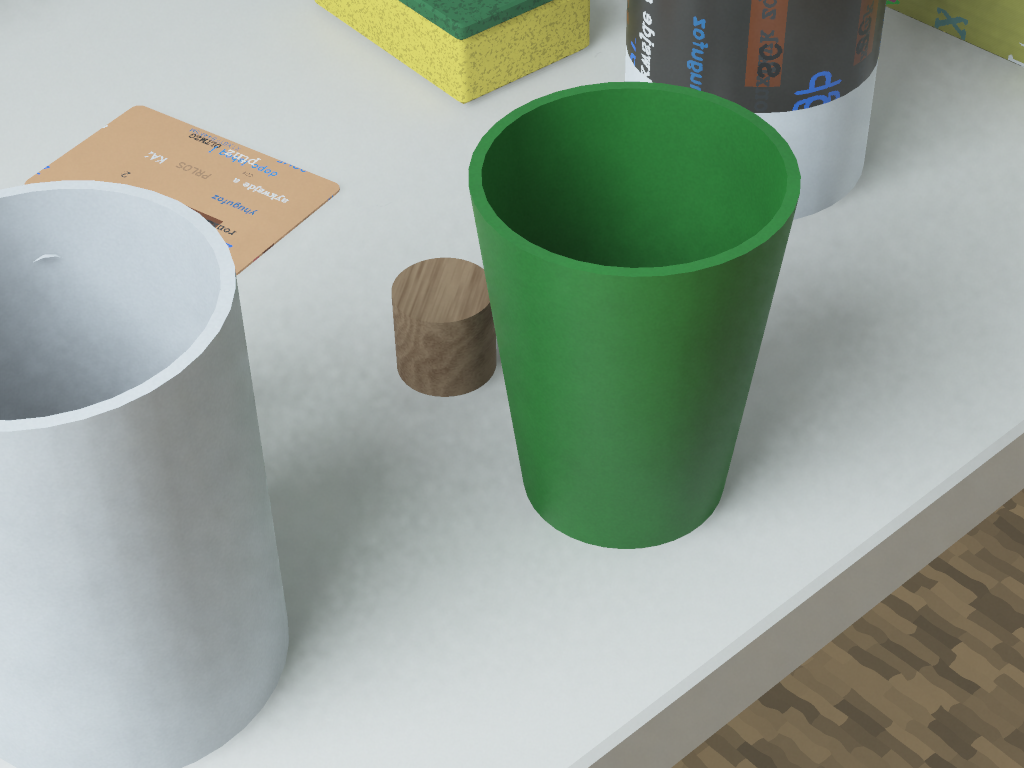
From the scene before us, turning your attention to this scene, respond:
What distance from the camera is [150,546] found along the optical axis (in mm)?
365

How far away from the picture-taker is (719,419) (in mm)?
433

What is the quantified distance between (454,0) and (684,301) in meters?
0.236

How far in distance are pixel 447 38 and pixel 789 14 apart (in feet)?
0.426

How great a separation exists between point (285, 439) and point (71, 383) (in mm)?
77

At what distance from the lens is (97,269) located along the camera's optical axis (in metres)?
0.405

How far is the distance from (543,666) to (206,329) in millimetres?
126

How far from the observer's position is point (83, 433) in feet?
1.115

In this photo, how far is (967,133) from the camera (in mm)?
589

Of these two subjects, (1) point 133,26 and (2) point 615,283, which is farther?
(1) point 133,26

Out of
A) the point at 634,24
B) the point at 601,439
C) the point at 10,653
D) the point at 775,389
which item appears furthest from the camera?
the point at 634,24

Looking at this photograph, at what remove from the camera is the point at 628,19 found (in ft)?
1.795

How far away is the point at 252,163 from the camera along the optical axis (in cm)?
58.2

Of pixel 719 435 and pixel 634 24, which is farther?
pixel 634 24

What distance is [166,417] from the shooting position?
1.147 ft

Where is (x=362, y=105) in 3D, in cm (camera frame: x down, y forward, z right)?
(-9.2, 60.7, -4.9)

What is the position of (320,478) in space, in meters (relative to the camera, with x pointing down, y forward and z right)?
(0.025, 0.479, -0.050)
